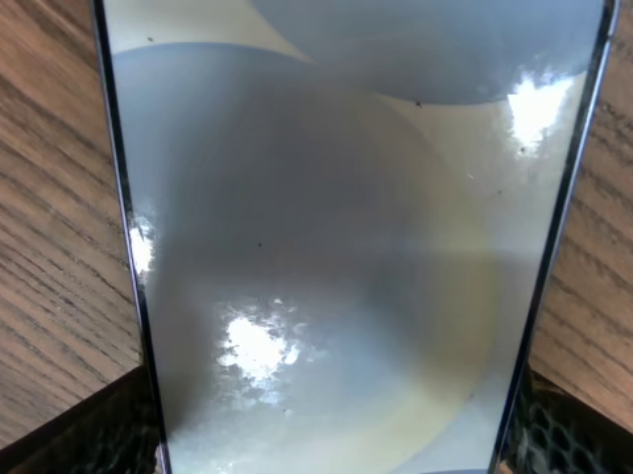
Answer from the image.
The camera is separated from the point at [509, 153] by 0.069 m.
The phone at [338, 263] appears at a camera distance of 0.076 m.
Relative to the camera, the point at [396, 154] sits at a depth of 0.069 m.
